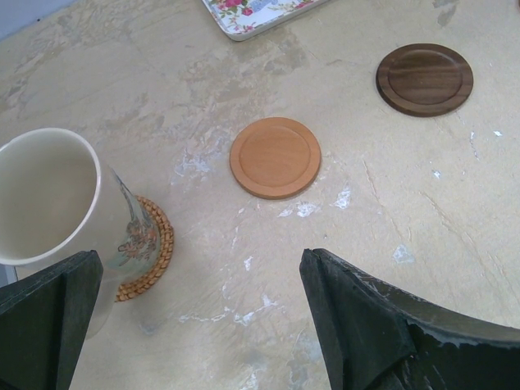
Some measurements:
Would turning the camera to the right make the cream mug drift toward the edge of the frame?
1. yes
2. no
1
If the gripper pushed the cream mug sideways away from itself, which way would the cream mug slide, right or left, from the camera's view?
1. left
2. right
1
